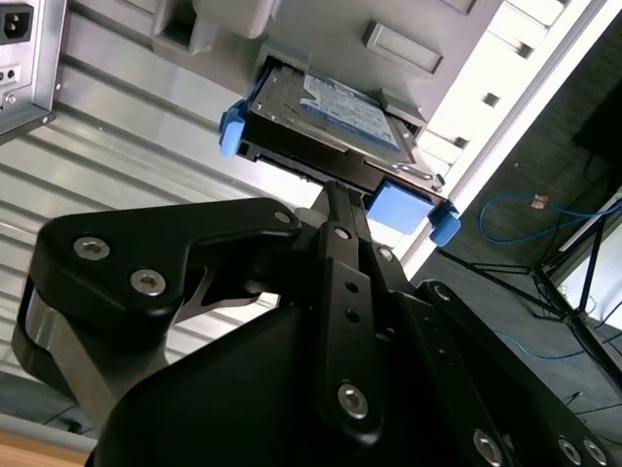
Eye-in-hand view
**Question:** What is the true 3D distance from point column 606, row 81 to point column 527, row 288? Round it.
**Answer:** approximately 0.70 meters

**Question:** Let me check the distance from point column 163, row 8 to point column 154, row 320. Round it.
**Answer:** approximately 0.24 meters

**Question:** Please report the distance between the lens and point column 154, row 320. Round it.
**Answer:** approximately 0.07 meters

